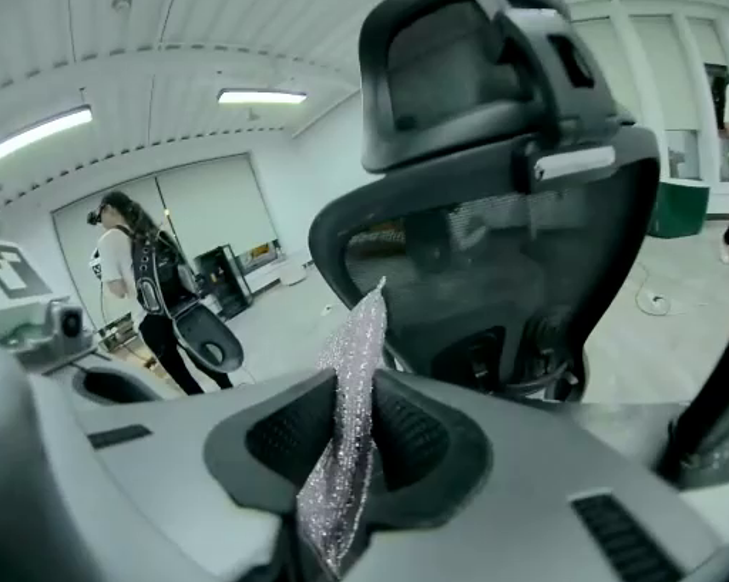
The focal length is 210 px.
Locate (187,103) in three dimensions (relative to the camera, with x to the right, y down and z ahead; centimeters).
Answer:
(-216.5, -221.9, 153.0)

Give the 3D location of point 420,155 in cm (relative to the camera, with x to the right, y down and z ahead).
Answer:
(4.7, -10.9, 15.1)

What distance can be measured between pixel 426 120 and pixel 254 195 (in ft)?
13.92

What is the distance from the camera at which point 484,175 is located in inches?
5.75

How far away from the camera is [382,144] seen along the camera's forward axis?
174 millimetres

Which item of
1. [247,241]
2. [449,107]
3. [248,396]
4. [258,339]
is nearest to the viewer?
[248,396]

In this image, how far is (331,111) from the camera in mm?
3032

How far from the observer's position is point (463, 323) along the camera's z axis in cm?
31.0

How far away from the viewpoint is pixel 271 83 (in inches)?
74.55

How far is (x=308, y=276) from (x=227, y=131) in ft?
9.78

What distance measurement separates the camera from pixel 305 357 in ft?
5.57

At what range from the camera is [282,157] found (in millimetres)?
3628

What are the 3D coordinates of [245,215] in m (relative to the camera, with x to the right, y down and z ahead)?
(-2.161, -1.334, 3.419)

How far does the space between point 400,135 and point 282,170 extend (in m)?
4.50

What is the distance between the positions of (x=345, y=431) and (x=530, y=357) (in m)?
0.45

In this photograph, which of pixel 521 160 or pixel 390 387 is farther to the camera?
pixel 521 160

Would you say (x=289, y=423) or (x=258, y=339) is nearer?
(x=289, y=423)

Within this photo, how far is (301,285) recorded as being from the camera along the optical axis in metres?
3.41

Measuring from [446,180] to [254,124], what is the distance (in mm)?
4395

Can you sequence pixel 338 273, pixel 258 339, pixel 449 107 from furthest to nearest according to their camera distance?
pixel 258 339 > pixel 338 273 > pixel 449 107

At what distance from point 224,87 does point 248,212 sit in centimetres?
215.7

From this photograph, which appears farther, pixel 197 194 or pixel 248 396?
pixel 197 194

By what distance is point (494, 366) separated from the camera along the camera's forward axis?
38.2cm
